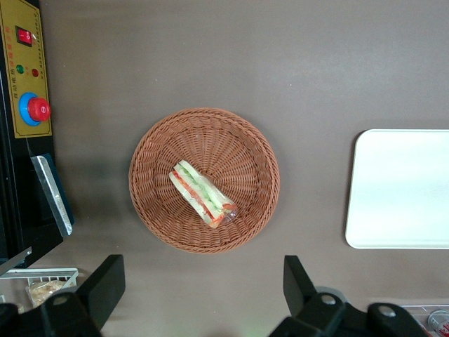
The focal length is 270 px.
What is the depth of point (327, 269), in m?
0.629
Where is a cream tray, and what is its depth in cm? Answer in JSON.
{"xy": [400, 187], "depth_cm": 58.0}
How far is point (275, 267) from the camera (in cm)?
62.9
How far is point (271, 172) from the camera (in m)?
0.518
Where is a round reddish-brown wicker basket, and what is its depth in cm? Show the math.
Position in the image: (153, 140)
Edges: (129, 180), (279, 180)
Span in the image = 279 − 129 = 150 px
Actual span ≈ 29.0 cm
Distance from the camera = focal length × actual span ÷ span in the image = 270 × 29.0 ÷ 150 = 52.2 cm
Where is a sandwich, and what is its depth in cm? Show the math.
Position in the image: (203, 194)
Edges: (190, 205), (211, 184)
Span in the image = √((211 − 190)² + (205 − 184)²) = 30 px
Actual span ≈ 5.5 cm
Distance from the camera = focal length × actual span ÷ span in the image = 270 × 5.5 ÷ 30 = 49.5 cm
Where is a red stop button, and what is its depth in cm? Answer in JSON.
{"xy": [35, 109], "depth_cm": 47.7}
